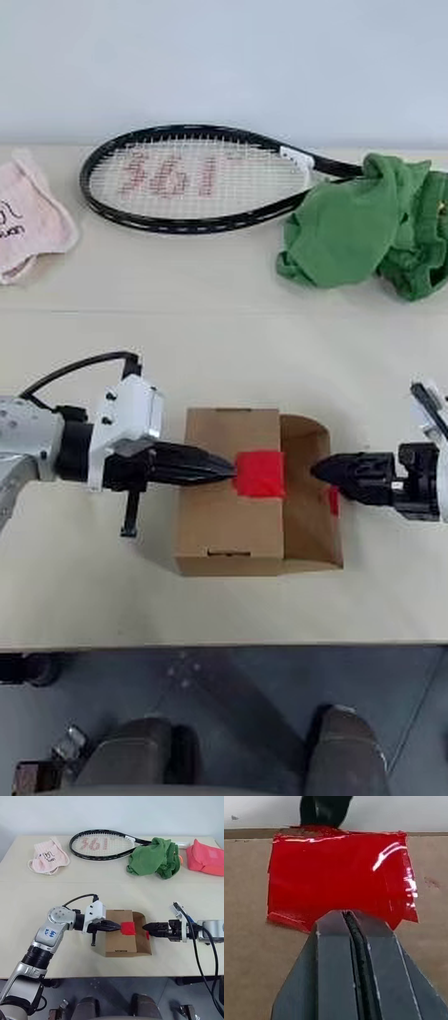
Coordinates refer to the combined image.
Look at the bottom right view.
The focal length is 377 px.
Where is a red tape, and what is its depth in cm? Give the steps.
Position in the image: (339, 877)
Endpoints: (268, 879), (415, 879)
Size in the image = 415 − 268 = 147 px
Actual size ≈ 4.9 cm
Distance from the camera = focal length × actual size / size in the image = 377 × 4.9 / 147 = 12.6 cm
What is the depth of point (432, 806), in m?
0.237
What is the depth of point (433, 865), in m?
0.131
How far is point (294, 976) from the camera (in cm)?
7.6
